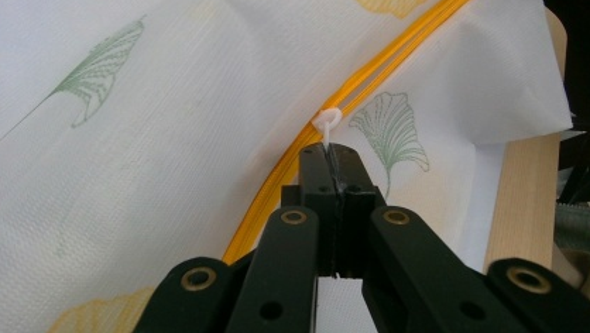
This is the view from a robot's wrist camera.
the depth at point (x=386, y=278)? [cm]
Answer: Approximately 7 centimeters.
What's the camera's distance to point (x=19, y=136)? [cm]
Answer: Approximately 11 centimeters.
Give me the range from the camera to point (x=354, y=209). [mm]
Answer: Approximately 82 millimeters.
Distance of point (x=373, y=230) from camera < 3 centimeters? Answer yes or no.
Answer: No.
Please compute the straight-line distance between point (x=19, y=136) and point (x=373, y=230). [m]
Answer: Approximately 0.13 meters.
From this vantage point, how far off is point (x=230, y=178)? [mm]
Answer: Approximately 111 millimeters.
